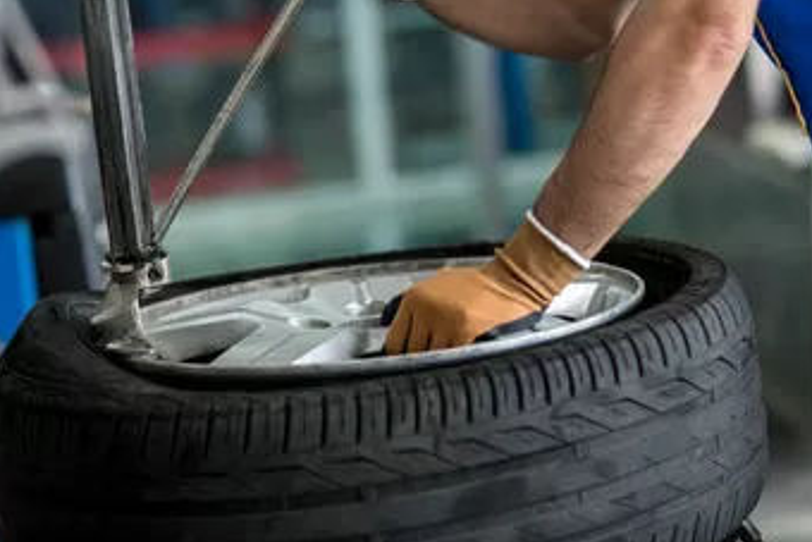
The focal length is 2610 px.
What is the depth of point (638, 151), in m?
2.27
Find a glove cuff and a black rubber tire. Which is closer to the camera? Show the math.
Glove cuff: pixel (538, 261), depth ≈ 229.0 cm
Black rubber tire: pixel (373, 481), depth ≈ 197.7 cm
Comparison: 197.7 < 229.0
Closer to the camera: black rubber tire
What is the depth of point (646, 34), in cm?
228.7
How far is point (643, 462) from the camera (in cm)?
204.9
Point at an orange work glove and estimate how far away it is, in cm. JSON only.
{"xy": [486, 294], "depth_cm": 224.0}
